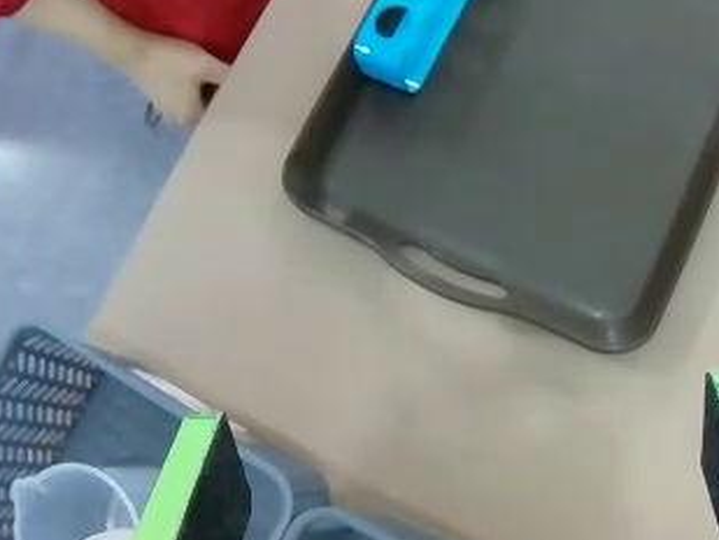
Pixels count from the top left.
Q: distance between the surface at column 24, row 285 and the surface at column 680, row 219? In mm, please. 1512 mm
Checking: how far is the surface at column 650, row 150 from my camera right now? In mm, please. 575 mm
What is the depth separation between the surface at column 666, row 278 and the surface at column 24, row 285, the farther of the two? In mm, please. 1192 mm
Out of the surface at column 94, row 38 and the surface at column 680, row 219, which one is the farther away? the surface at column 94, row 38
